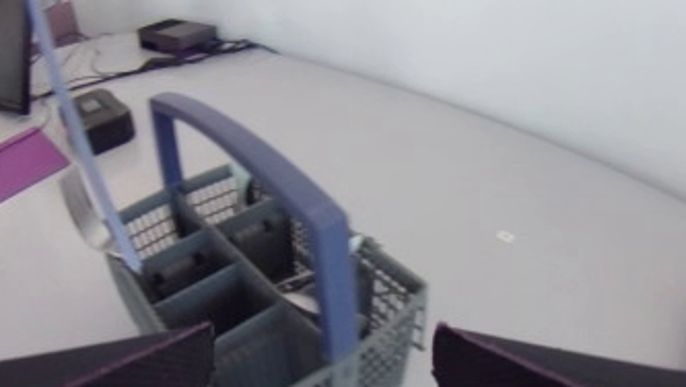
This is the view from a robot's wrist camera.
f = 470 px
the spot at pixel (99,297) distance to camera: 17.0 inches.
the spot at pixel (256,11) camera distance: 41.5 inches.
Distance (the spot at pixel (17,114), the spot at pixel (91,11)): 46.9 inches.
